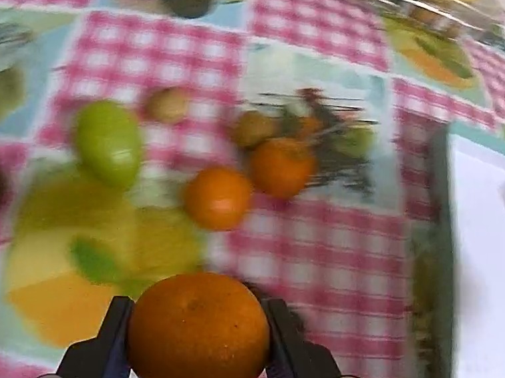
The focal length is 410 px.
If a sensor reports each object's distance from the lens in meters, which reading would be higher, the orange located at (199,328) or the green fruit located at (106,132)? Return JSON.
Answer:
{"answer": "the green fruit"}
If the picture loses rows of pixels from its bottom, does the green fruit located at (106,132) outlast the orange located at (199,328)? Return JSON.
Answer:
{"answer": "yes"}
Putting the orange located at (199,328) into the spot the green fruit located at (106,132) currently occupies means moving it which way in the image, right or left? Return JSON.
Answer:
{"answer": "left"}
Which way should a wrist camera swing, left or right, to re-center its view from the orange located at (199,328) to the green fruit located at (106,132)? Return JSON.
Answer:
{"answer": "left"}
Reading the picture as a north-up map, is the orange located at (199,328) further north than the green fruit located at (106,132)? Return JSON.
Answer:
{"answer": "no"}
